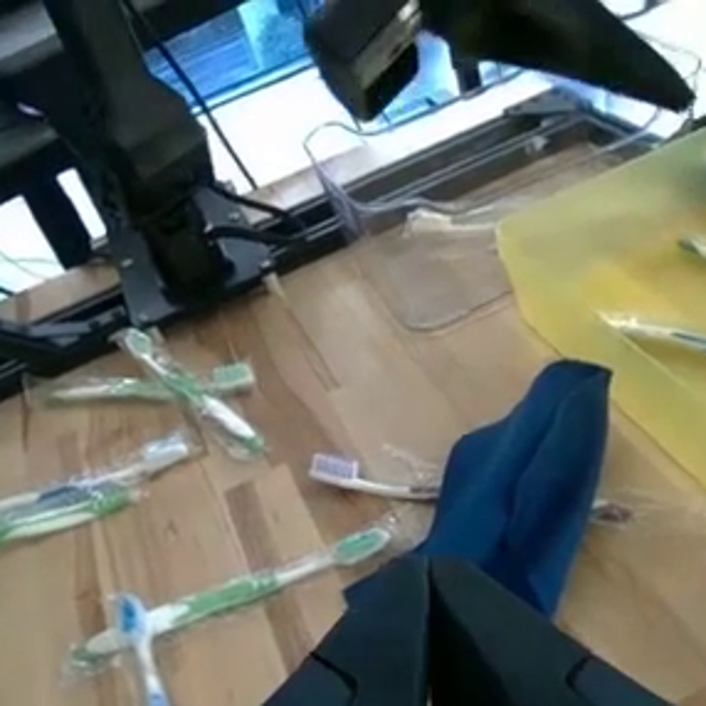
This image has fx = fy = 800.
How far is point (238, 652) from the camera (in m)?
0.414
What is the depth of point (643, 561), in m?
0.389
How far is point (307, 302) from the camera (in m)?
0.639
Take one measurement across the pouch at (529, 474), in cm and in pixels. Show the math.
Physical size ≈ 8.1 cm
Edge pixels: (453, 447), (593, 498)
Apparent size = sqrt((593 - 453)^2 + (498 - 447)^2) = 149 px
